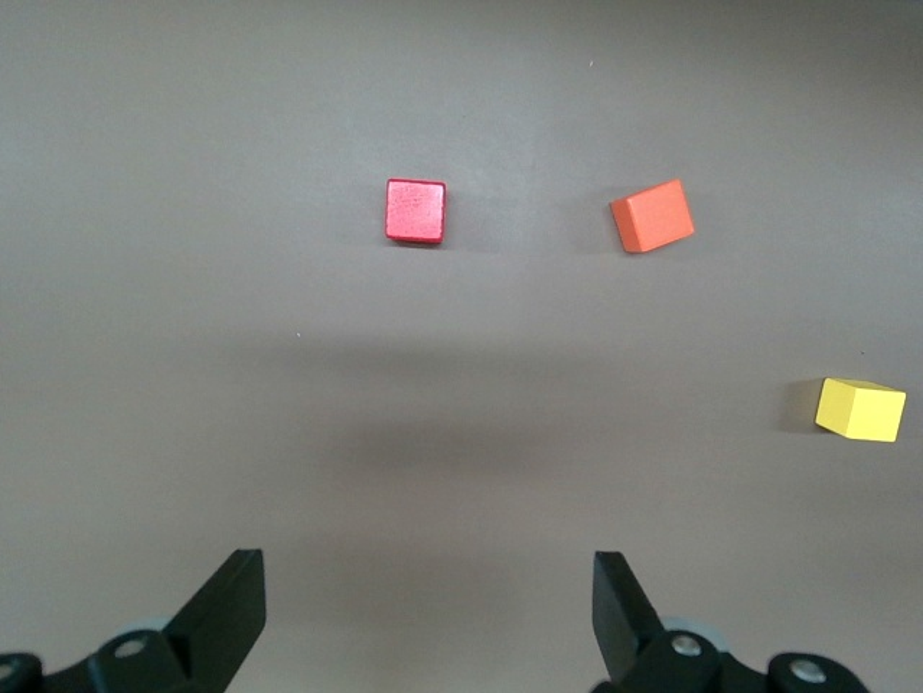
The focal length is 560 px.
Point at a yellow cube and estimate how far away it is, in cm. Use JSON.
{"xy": [860, 410], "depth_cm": 52.1}
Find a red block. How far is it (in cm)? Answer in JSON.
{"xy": [414, 210], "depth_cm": 47.2}
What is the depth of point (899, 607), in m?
0.615
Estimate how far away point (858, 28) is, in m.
0.502
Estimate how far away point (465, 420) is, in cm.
55.2
